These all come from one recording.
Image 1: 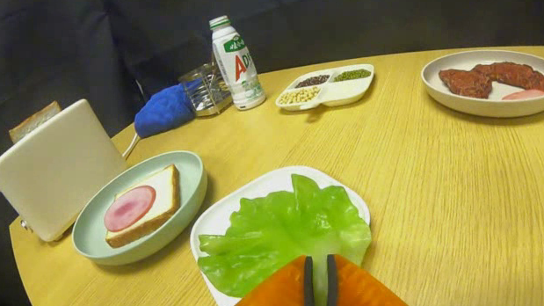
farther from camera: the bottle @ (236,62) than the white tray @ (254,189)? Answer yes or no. Yes.
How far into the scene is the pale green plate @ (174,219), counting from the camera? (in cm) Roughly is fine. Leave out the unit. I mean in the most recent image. 25
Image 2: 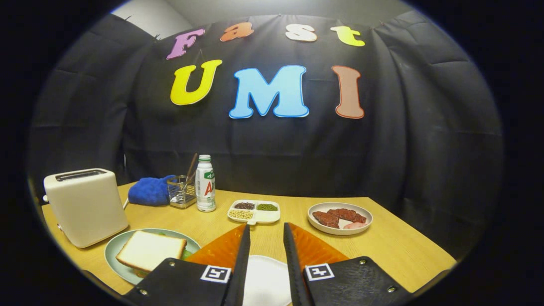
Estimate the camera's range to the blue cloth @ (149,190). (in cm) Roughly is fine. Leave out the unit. 42
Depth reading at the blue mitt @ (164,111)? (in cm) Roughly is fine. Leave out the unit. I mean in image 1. 61
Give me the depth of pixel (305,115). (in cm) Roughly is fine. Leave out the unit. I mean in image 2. 69
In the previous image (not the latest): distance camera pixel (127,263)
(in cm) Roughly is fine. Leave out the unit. 24
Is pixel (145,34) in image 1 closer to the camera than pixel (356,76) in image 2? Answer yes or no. No.
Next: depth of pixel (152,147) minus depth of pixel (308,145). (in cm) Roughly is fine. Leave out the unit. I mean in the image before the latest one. 22
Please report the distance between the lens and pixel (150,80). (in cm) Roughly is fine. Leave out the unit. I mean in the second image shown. 77
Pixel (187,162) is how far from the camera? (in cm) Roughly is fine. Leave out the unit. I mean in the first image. 36
